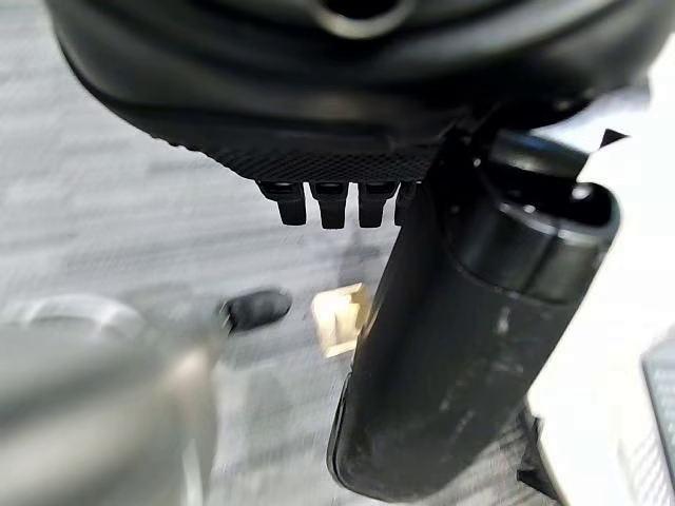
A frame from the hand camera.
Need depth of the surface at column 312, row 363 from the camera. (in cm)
The z-distance from the camera to the surface at column 312, row 363 is 60.1 cm.
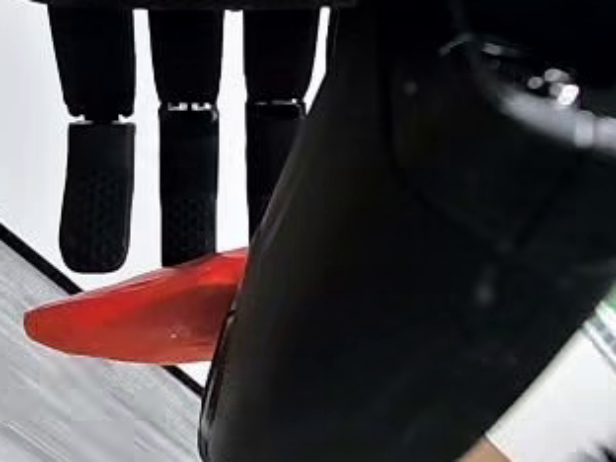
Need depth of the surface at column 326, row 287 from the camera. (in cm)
The z-distance from the camera to the surface at column 326, row 287 is 7.4 cm.
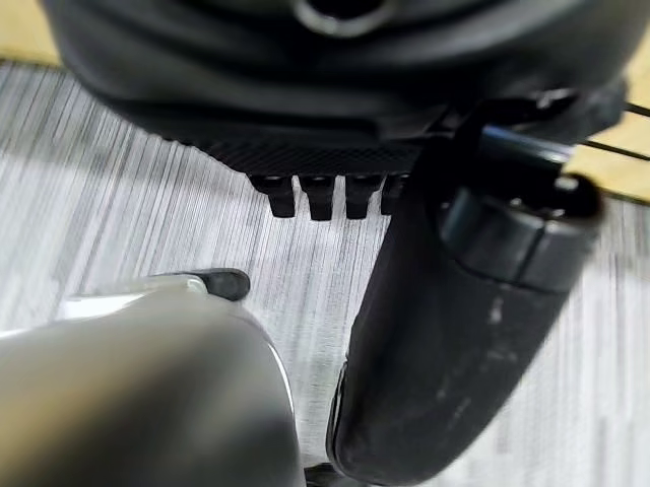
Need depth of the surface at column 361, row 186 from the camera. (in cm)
The z-distance from the camera to the surface at column 361, row 186 is 13.1 cm.
